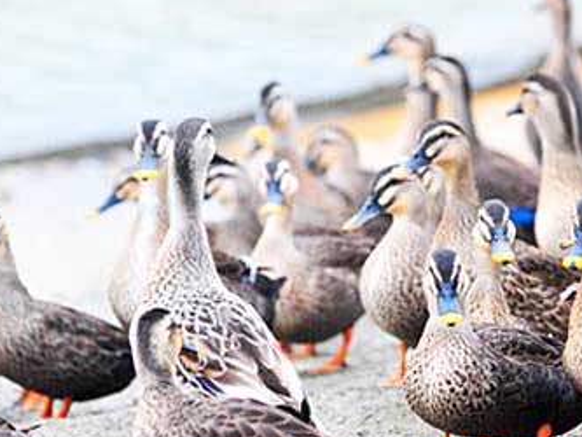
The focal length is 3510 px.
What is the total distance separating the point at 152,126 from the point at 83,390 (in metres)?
1.66

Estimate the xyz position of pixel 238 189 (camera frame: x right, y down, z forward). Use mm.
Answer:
(-299, -164, 20049)

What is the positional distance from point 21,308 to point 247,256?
299 centimetres

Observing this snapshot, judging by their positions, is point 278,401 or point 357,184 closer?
point 278,401

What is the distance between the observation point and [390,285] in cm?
1635

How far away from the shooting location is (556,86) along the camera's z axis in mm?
19424

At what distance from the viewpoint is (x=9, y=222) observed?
81.4 ft

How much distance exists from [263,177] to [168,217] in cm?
135

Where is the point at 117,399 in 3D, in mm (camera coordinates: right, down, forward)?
(-857, 896, 17397)

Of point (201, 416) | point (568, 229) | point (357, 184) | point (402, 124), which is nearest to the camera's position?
point (201, 416)

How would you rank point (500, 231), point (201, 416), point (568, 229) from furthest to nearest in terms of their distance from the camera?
point (568, 229)
point (500, 231)
point (201, 416)

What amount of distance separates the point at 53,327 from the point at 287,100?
21.3ft

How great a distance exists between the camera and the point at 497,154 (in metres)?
20.6

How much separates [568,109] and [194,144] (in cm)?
379

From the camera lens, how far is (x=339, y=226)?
792 inches

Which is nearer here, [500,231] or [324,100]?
[500,231]

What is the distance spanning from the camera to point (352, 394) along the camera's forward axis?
53.5ft

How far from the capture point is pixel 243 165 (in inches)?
897

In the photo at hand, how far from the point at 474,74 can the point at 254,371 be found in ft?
56.4

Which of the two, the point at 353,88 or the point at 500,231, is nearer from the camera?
the point at 500,231

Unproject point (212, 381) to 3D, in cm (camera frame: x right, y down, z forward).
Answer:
(-30, 63, 1349)

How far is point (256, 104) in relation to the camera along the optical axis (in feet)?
99.3

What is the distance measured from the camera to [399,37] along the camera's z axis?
24.3 metres
